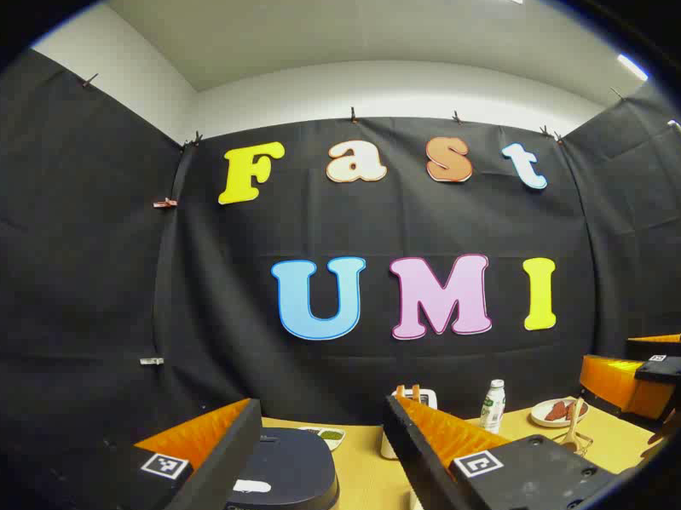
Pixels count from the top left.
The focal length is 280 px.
How far are point (181, 203) and point (276, 203) from each other, in cm? Roughly is fine. About 49 cm.
How far are point (477, 293) and point (446, 446) from each other, in cm? Roughly is fine. About 89 cm.
How far are point (335, 174) and point (493, 306) from each other, in cm? Roughly is fine. About 82 cm.
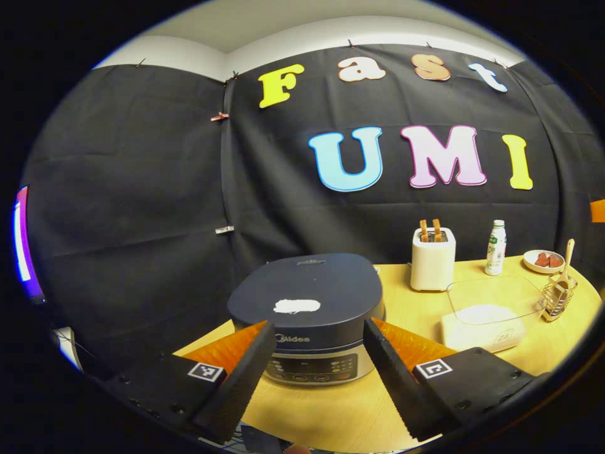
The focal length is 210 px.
How far are point (249, 191) and point (208, 115) from each other, in cm? Roughly is fine. About 61 cm.
How far are point (461, 123) and point (469, 314) from each other, in cm? Roughly is fine. About 85 cm.
How far are point (327, 146) and point (471, 246) from each other, in cm? Roughly is fine. About 83 cm.
